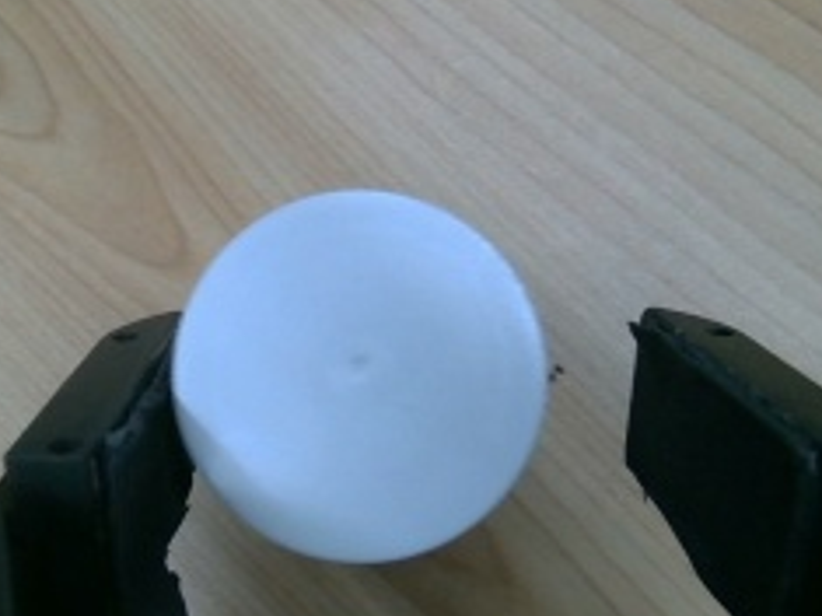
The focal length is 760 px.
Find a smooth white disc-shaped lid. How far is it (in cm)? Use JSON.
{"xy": [362, 348], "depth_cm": 8.7}
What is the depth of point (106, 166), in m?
0.143
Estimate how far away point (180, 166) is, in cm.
14.3
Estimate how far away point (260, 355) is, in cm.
8.9
